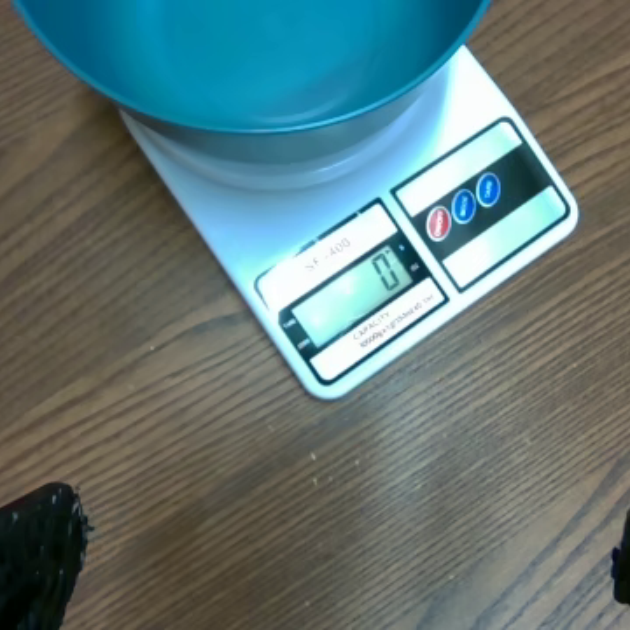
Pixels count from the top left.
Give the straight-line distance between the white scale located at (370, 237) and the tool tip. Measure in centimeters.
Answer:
roughly 16.9 centimeters
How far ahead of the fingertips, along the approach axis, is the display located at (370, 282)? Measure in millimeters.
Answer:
roughly 159 millimeters
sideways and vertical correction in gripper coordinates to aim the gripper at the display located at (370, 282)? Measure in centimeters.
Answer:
right by 0.3 centimeters / down by 2.4 centimeters
